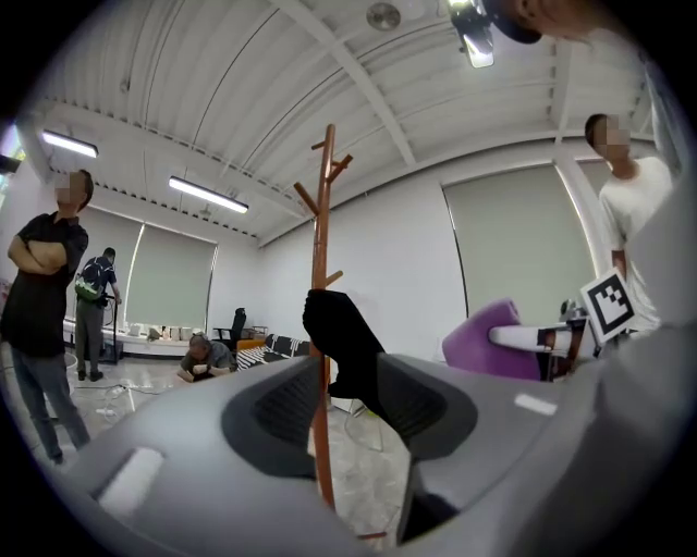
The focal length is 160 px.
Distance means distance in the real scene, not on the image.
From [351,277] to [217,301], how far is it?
116.75 inches

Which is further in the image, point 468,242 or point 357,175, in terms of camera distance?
point 357,175

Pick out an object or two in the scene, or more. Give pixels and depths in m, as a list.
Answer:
- pole [322, 218]: 0.378 m

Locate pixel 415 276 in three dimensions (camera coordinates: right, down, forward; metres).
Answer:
(0.673, -0.008, 1.670)

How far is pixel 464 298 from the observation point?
1376 mm

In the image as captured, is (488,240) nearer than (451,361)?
No

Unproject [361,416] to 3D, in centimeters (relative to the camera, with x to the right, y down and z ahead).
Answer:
(9.4, 140.9, 137.5)

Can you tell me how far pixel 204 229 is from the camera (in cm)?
272.1

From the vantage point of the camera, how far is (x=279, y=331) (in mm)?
2802

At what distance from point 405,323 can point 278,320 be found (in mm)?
2317

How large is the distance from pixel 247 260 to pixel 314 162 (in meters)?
2.811

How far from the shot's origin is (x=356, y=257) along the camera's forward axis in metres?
2.122

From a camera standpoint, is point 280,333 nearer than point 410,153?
No

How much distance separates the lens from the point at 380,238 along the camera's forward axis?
6.474 ft

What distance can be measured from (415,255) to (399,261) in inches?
7.66

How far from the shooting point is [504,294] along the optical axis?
122.6 centimetres

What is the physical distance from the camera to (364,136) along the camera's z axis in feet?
4.714

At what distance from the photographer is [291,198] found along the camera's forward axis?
241.1cm
